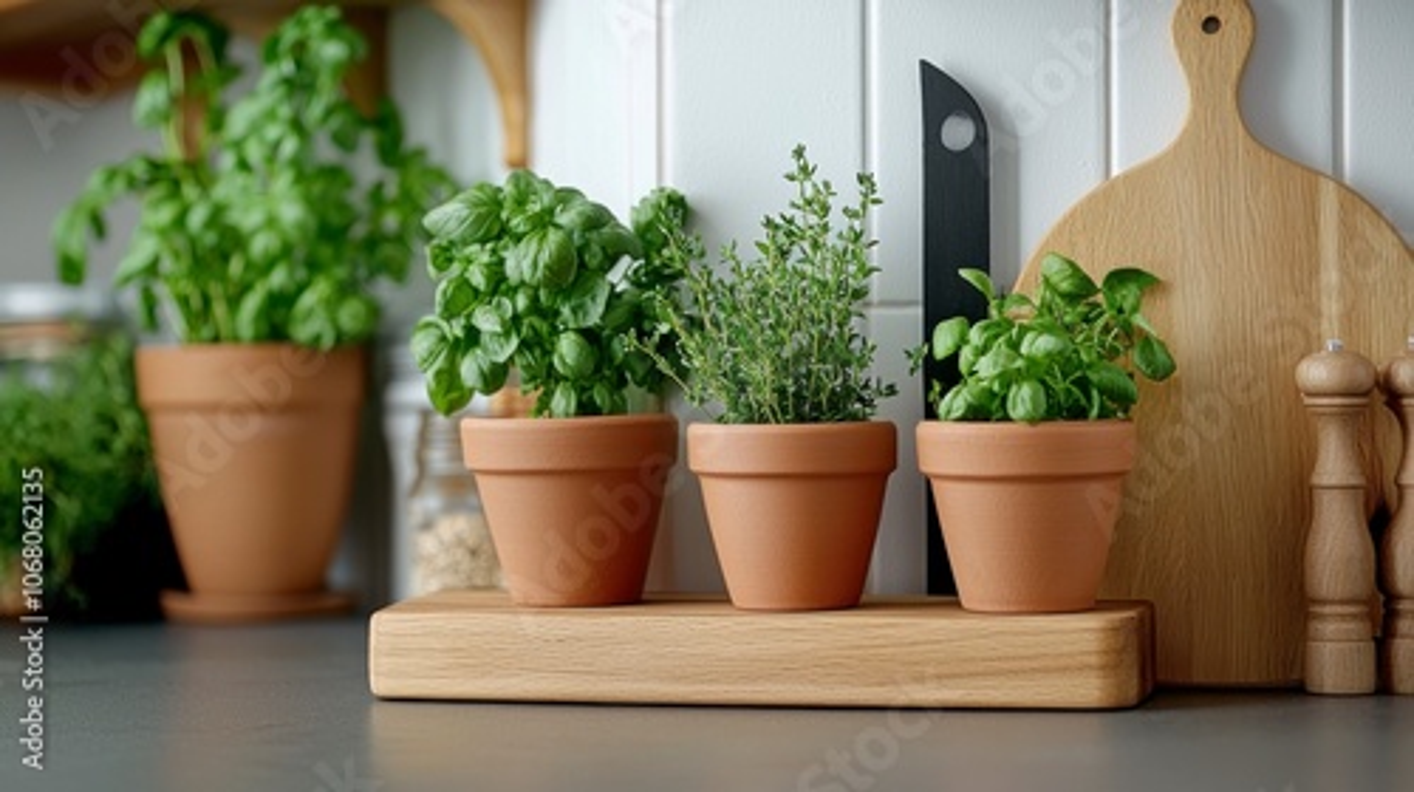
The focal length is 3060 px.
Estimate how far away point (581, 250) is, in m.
1.566
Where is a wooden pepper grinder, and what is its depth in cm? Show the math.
Position in the image: (1339, 524)
Opposite edges: (1336, 340), (1341, 691)
Apparent size = sqrt((1341 - 1336)**2 + (691 - 340)**2) = 351 px
True size ~ 17.4 cm
Distance = focal length * true size / apparent size = 3060 * 17.4 / 351 = 151.7 cm
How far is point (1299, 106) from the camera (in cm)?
158.7
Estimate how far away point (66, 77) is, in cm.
203.3
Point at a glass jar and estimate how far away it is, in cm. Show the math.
Position in the image: (448, 516)
Opposite edges: (431, 411), (459, 586)
Apparent size = sqrt((459 - 431)**2 + (586 - 411)**2) = 177 px
True size ~ 10.7 cm
Distance = focal length * true size / apparent size = 3060 * 10.7 / 177 = 185.0 cm
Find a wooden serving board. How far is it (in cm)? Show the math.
Position in the image: (759, 654)
Opposite edges: (369, 649), (1149, 660)
Apparent size = sqrt((1149 - 369)**2 + (660 - 649)**2) = 780 px
True size ~ 38.3 cm
Distance = focal length * true size / apparent size = 3060 * 38.3 / 780 = 150.3 cm
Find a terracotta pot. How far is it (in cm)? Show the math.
Position in the image: (253, 470)
Opposite edges: (247, 346), (258, 618)
Apparent size = sqrt((258 - 247)**2 + (618 - 346)**2) = 272 px
True size ~ 16.8 cm
Distance = focal length * true size / apparent size = 3060 * 16.8 / 272 = 189.0 cm
